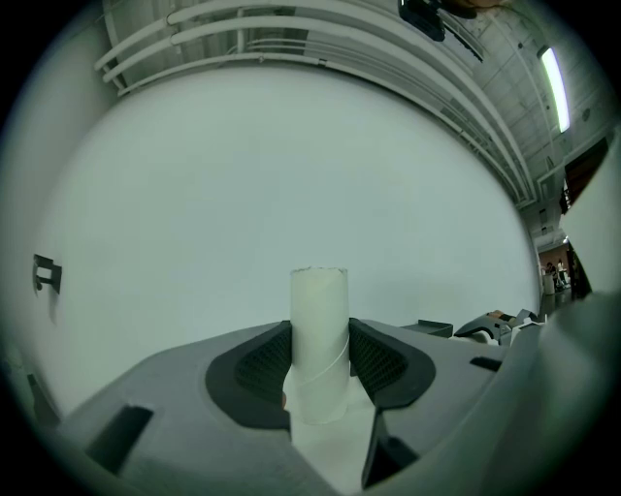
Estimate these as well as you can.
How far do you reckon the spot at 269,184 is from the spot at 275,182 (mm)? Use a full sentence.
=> The segment joining the spot at 269,184 and the spot at 275,182 has a length of 13 mm.
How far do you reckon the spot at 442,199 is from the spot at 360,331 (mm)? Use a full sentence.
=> The segment joining the spot at 442,199 and the spot at 360,331 has a length of 594 mm.
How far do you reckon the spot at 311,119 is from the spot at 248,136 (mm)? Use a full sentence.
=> The segment joining the spot at 311,119 and the spot at 248,136 has a length of 218 mm.
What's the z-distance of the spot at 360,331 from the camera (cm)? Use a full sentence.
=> The spot at 360,331 appears at a camera distance of 9.0 cm.
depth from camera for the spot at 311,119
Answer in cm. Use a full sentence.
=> Relative to the camera, the spot at 311,119 sits at a depth of 38.9 cm.
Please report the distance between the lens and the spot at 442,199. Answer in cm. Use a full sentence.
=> The z-distance from the camera to the spot at 442,199 is 41.4 cm.
